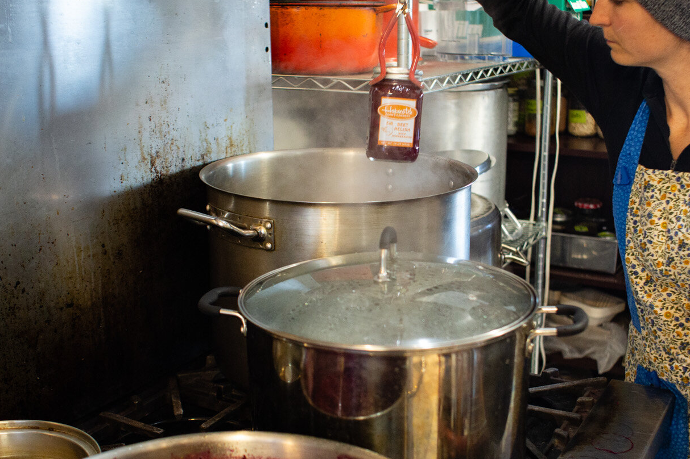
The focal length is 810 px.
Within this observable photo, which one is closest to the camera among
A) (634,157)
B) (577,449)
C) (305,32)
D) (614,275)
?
(577,449)

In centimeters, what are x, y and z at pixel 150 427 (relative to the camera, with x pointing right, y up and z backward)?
(-28, -28, -118)

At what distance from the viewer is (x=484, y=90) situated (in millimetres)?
2565

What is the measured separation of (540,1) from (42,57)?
923 mm

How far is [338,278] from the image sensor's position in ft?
3.47

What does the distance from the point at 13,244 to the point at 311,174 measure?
590mm

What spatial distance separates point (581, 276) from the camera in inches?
128

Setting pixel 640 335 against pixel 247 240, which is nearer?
pixel 247 240

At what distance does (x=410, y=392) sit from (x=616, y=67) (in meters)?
0.88

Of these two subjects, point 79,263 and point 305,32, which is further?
point 305,32

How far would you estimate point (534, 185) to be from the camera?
3310mm

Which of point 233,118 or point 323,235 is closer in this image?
point 323,235

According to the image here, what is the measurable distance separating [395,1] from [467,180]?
0.78 meters

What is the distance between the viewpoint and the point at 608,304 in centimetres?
329

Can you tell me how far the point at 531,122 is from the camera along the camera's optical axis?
3354 mm

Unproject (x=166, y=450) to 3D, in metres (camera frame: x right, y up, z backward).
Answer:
(-0.18, -0.22, -0.83)

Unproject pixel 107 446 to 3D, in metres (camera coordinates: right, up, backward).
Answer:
(-0.34, -0.31, -1.18)

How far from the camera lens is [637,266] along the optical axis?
1.37 metres

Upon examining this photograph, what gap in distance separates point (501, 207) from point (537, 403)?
1.54m

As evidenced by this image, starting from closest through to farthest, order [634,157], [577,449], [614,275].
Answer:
[577,449], [634,157], [614,275]

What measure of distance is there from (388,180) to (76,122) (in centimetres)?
60

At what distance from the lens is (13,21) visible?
117 centimetres

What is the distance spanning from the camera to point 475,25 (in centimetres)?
261
